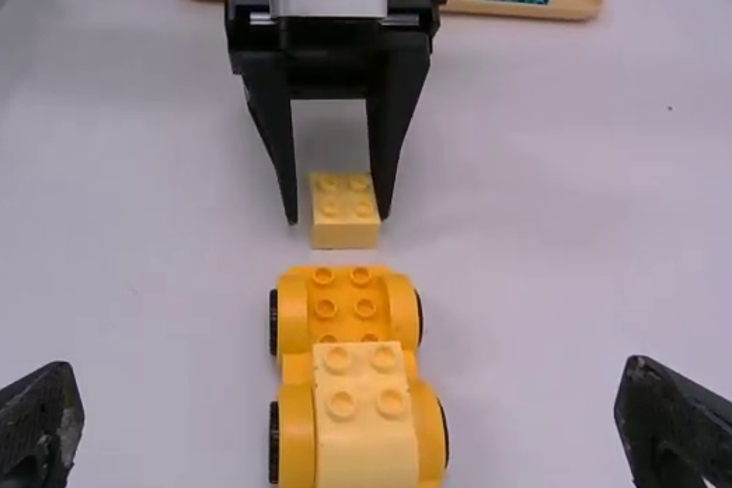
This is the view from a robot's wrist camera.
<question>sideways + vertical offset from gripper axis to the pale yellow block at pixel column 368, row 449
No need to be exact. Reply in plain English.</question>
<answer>About 6 mm to the right and 75 mm down.</answer>
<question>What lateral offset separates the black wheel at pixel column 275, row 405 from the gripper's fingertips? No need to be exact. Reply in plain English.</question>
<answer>Should be 25 mm to the left.</answer>
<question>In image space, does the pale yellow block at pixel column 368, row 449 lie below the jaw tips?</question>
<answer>Yes.</answer>
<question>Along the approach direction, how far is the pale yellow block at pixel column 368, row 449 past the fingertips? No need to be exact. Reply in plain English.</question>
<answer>That'd be 48 mm.</answer>
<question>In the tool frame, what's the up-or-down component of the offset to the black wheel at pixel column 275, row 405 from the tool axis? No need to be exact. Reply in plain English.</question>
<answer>Move 76 mm down.</answer>
